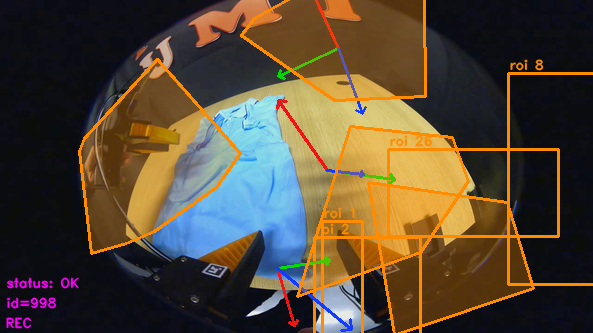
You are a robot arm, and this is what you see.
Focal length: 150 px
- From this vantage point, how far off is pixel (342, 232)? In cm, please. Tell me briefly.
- In camera coordinates, pixel (342, 232) has a depth of 13.3 cm.
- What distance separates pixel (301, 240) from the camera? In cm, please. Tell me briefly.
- Pixel (301, 240) sits 16.9 cm from the camera.
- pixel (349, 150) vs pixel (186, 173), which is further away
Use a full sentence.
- In terms of distance to the camera, between pixel (349, 150) and pixel (186, 173) the larger belongs to pixel (186, 173).
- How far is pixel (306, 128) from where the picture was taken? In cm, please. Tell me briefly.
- In camera coordinates, pixel (306, 128) has a depth of 30.5 cm.
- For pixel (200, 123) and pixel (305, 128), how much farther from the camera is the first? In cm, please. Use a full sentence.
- From the camera, pixel (200, 123) is more distant than pixel (305, 128) by 10.9 cm.
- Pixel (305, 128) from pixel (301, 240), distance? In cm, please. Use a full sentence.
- The direct distance between pixel (305, 128) and pixel (301, 240) works out to 24.4 cm.
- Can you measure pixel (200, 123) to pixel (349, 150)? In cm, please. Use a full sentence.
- In the real scene, pixel (200, 123) and pixel (349, 150) are separated by 48.2 cm, point to point.
